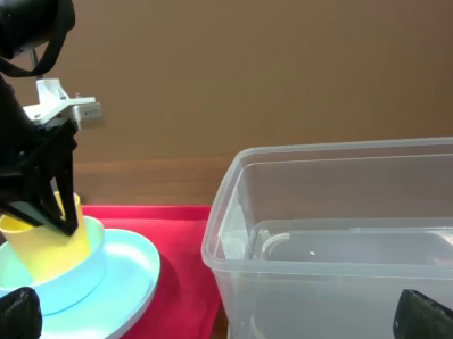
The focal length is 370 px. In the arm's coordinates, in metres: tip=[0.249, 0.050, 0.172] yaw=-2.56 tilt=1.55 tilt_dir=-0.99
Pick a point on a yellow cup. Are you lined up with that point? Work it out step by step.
Yellow cup: pixel (50, 251)
Spot straight below the gripper: below the picture
Gap right in the picture ≈ -0.178 m
Gap up in the picture ≈ 0.209 m
Picture right, in the arm's axes = (cos(yaw), sin(yaw)) = (cos(-2.56), sin(-2.56)) = (-0.836, -0.549)
Picture up, in the arm's axes = (-sin(yaw), cos(yaw)) = (0.549, -0.836)
Move = gap right × picture right + gap up × picture up = -0.178 × (-0.836, -0.549) + 0.209 × (0.549, -0.836) = (0.264, -0.077) m
New position = tip + move = (0.249, 0.050) + (0.264, -0.077) = (0.513, -0.027) m
Distance to move = √(0.264² + (-0.077)²) = 0.275 m
Lined up (within 0.02 m)? 0.275 ≥ 0.02, so no
